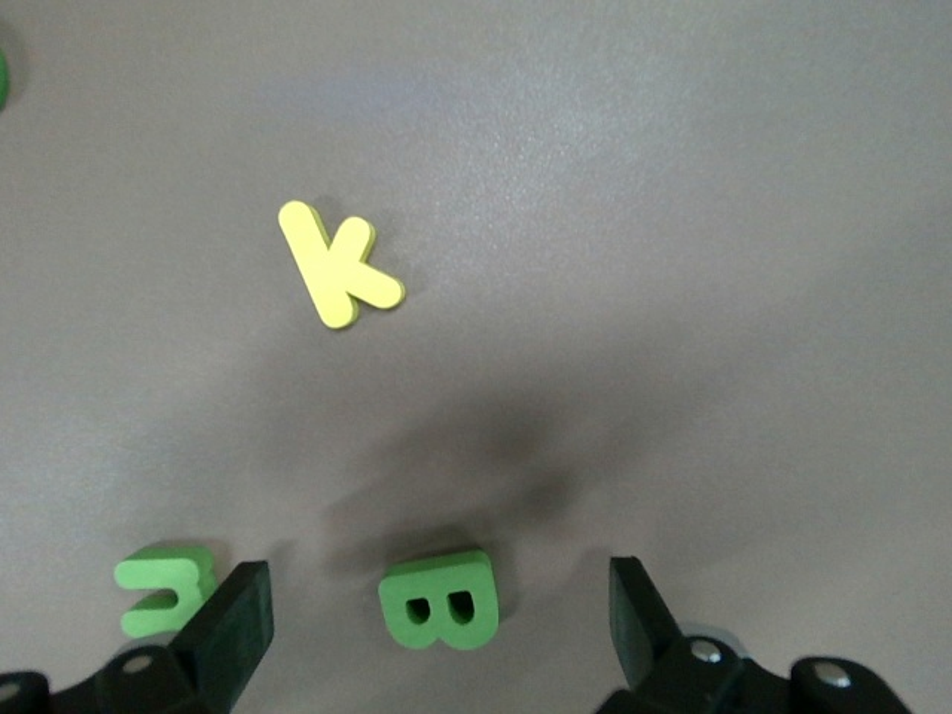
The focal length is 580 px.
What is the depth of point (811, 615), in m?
0.159
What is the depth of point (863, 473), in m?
0.154
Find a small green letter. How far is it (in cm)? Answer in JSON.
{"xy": [435, 598], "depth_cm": 15.5}
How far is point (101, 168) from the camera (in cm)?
15.0
